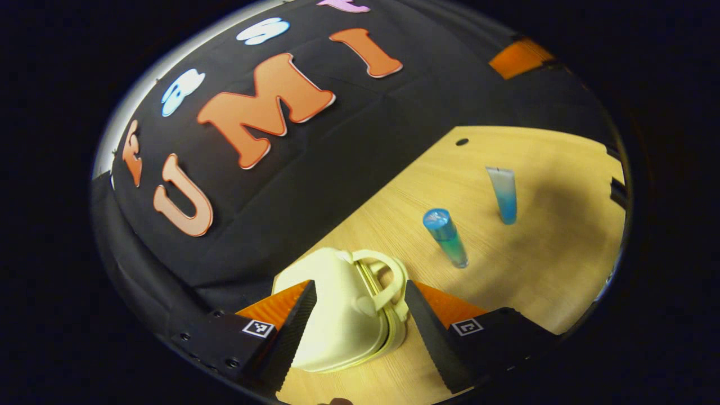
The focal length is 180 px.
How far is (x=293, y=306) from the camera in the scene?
9.3 cm

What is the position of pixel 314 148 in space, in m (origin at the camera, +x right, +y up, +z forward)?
(-0.139, 0.203, 0.519)

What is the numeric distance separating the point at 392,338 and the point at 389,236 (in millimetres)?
276

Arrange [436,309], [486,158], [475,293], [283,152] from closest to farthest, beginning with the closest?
1. [436,309]
2. [475,293]
3. [486,158]
4. [283,152]

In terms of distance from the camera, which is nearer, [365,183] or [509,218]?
[509,218]

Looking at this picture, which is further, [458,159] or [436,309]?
[458,159]

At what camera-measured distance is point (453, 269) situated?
0.243m

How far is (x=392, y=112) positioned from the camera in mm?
524

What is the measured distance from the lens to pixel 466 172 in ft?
1.312

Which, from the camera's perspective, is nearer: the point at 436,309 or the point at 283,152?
the point at 436,309

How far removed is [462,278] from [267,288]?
776 mm

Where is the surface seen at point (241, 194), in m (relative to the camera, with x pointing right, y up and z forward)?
(-0.391, 0.044, 0.504)

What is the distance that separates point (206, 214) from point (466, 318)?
0.743 m

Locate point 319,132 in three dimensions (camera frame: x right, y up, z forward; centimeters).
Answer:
(-12.1, 25.3, 49.6)

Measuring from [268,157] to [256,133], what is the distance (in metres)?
0.100

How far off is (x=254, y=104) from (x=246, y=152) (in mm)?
177

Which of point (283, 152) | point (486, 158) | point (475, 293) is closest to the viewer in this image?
point (475, 293)

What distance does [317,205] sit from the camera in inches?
23.76

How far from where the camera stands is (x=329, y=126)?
49.4cm

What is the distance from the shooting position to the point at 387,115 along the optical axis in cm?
52.3

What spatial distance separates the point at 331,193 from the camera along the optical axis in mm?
597

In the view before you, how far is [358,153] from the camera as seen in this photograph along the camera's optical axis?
1.804ft

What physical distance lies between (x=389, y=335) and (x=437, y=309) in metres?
0.155
